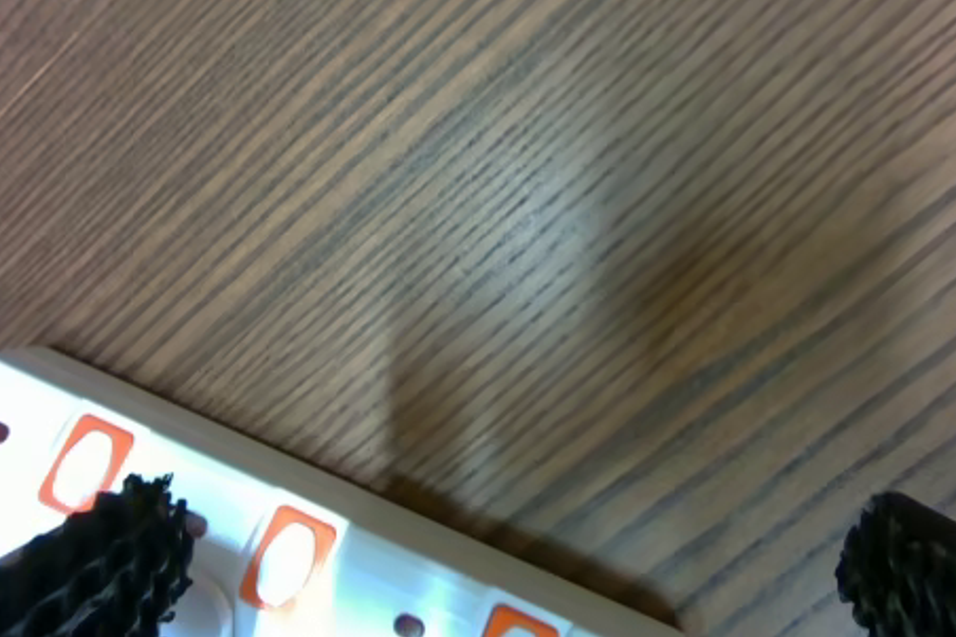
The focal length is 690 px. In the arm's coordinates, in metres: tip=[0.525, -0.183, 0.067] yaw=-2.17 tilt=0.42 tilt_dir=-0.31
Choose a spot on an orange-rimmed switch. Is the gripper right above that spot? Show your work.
Orange-rimmed switch: pixel (96, 449)
Spot straight below the gripper: (570, 412)
Gap right in the image ≈ -0.110 m
Gap up in the image ≈ -0.009 m
Image right, in the arm's axes = (cos(yaw), sin(yaw)) = (cos(-2.17), sin(-2.17)) = (-0.564, -0.826)
Image up, in the arm's axes = (-sin(yaw), cos(yaw)) = (0.826, -0.564)
Move = gap right × image right + gap up × image up = -0.110 × (-0.564, -0.826) + (-0.009) × (0.826, -0.564) = (0.055, 0.096) m
Goal = tip + move = (0.525, -0.183) + (0.055, 0.096) = (0.580, -0.087) m
Distance to move = √(0.055² + 0.096²) = 0.111 m
Lined up (within 0.02 m)? 0.111 ≥ 0.02, so no
